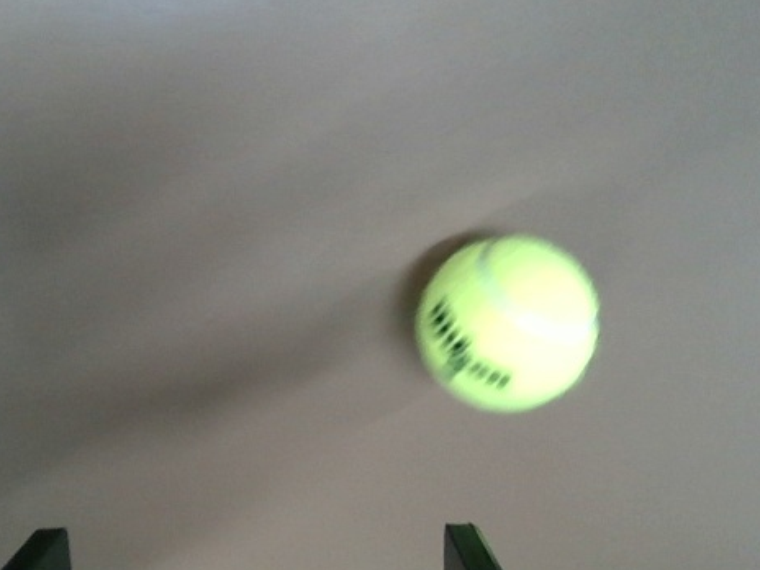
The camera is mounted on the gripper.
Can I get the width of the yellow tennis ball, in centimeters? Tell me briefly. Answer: My estimate is 6.6 cm.
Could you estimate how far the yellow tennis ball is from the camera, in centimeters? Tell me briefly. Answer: Roughly 23.2 cm from the viewpoint.
